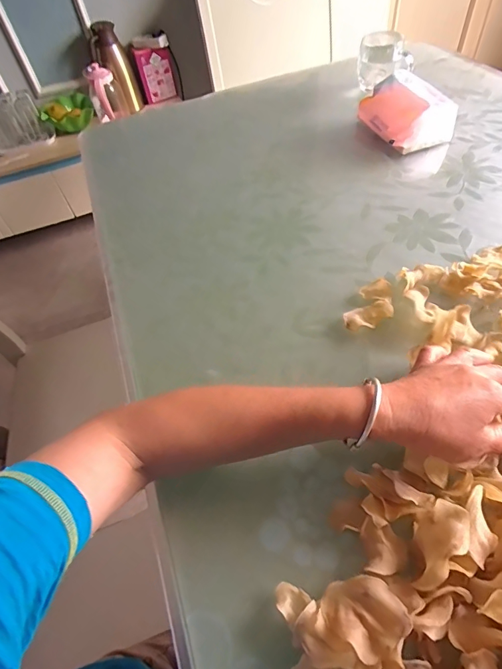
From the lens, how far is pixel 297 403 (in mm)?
287

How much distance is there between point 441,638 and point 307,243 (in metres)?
0.401

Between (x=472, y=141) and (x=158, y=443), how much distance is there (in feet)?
2.148

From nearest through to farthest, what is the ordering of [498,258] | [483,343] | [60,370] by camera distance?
[483,343] → [498,258] → [60,370]

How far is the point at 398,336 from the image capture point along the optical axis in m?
0.414

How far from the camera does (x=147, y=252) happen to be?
0.530 metres

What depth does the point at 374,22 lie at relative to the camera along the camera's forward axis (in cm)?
146.9

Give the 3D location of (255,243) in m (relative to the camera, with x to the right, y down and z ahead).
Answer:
(0.006, -0.118, 0.503)

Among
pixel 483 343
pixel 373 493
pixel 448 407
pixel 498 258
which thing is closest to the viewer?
pixel 448 407

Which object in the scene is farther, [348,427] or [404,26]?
[404,26]

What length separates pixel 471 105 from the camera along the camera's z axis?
2.225 ft

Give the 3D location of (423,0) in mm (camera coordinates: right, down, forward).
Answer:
(661, -1282, 1493)

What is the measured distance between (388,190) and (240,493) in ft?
1.497

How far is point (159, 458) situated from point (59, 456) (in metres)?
0.068

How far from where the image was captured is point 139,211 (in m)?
0.556

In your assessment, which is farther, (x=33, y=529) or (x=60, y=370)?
(x=60, y=370)

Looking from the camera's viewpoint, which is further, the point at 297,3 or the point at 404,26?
the point at 404,26

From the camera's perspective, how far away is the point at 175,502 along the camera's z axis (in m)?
0.349

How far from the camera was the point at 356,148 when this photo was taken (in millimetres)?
653

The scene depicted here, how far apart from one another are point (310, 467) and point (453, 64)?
0.862 meters

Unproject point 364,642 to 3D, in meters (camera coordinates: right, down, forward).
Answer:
(0.072, 0.195, 0.246)

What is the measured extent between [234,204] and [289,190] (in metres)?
0.086

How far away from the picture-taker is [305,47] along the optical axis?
1.072 meters
